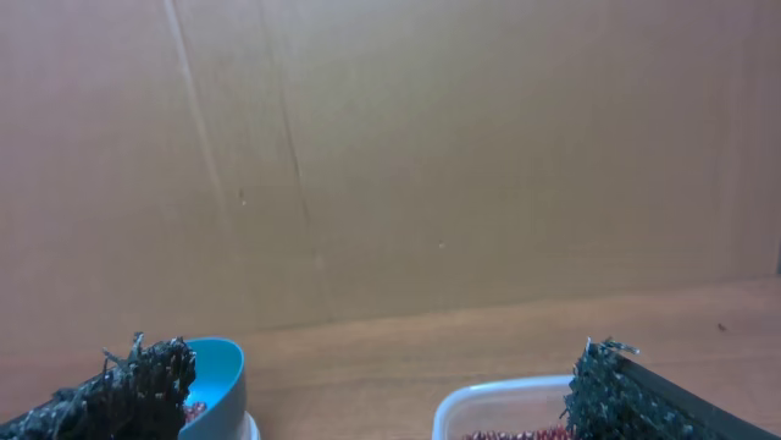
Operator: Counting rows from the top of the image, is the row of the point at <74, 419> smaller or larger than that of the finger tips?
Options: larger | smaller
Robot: larger
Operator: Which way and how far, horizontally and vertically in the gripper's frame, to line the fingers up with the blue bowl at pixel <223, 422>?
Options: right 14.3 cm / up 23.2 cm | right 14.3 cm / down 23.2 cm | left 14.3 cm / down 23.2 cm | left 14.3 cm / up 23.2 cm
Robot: left 14.3 cm / down 23.2 cm
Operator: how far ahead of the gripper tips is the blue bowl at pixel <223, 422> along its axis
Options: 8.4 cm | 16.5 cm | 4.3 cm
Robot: 16.5 cm
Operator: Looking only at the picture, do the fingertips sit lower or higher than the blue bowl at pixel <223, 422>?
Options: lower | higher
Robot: higher
